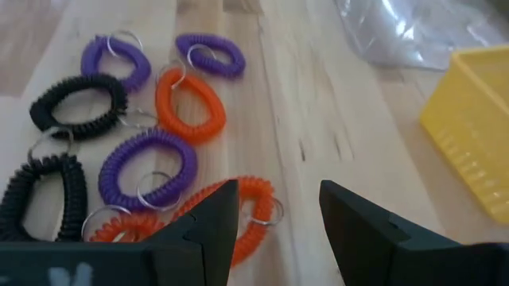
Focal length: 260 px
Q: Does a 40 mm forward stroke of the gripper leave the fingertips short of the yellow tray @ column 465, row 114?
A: Yep.
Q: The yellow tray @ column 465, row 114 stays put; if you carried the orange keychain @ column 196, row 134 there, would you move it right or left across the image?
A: Right.
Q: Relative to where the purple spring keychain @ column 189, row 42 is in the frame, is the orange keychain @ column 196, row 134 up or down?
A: Down.
